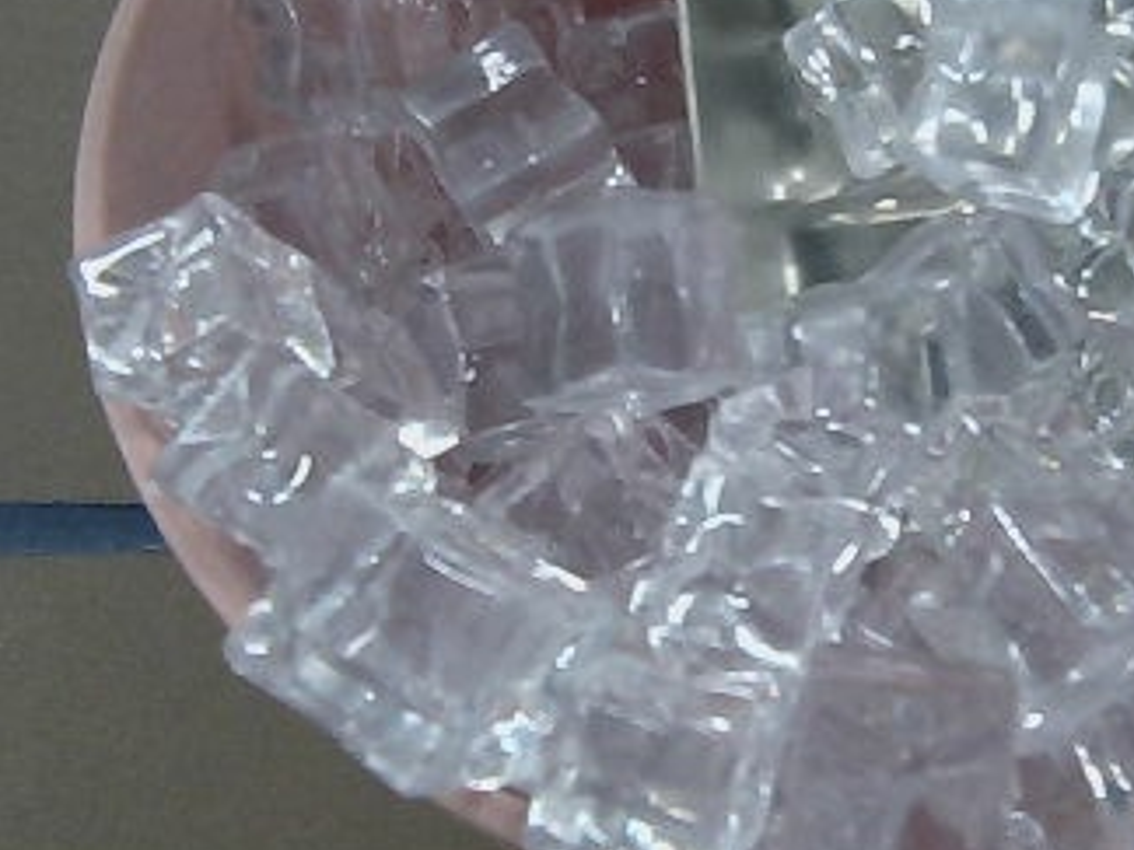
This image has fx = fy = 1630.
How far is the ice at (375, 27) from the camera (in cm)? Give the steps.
Real size ~ 2.7 cm
Edges: (253, 27), (446, 27)
Apparent size = 446 - 253 = 193 px
Depth = focal length * real size / apparent size = 1630 * 2.7 / 193 = 22.8 cm
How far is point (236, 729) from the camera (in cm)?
25.5
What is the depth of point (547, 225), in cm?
21.9
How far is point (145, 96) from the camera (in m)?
0.204
